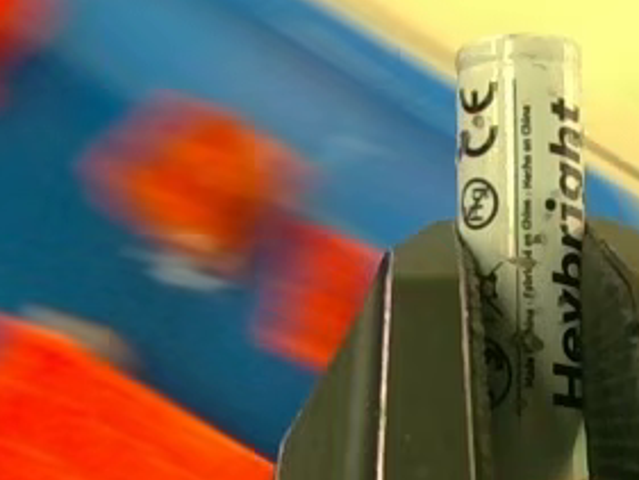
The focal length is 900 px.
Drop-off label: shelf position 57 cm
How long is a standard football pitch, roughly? About 105 metres
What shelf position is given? 57 cm
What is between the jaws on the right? A battery
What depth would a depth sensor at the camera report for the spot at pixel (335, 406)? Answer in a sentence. The depth of the spot at pixel (335, 406) is 2.7 in.
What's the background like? It's a blurry blue surface with orange-red objects on it, and a pale yellow area beyond.
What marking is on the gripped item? It has black printed text and symbols, including a CE mark, on a pale wrapper.
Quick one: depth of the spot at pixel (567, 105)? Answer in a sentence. The spot at pixel (567, 105) lies at roughly 3.6 in from the camera.
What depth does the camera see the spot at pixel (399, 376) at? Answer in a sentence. The camera is separated from the spot at pixel (399, 376) by 2.7 in.
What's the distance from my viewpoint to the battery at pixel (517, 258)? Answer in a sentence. The battery at pixel (517, 258) lies at roughly 3.5 in from the camera.
